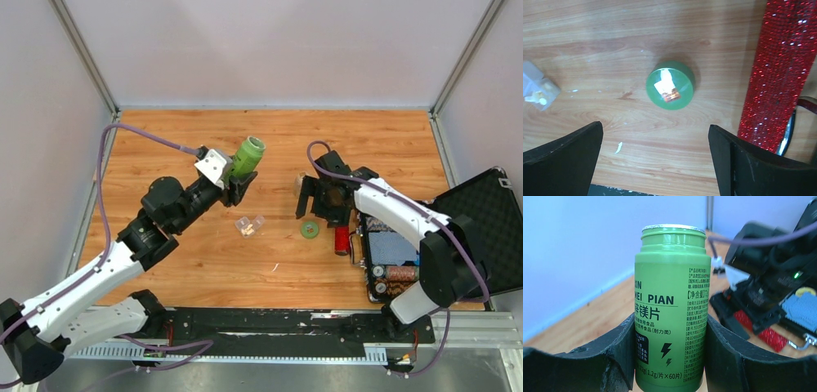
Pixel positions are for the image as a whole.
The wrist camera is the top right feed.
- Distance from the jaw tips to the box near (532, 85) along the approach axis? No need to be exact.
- Close to 0.08 meters.
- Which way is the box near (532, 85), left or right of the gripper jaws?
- left
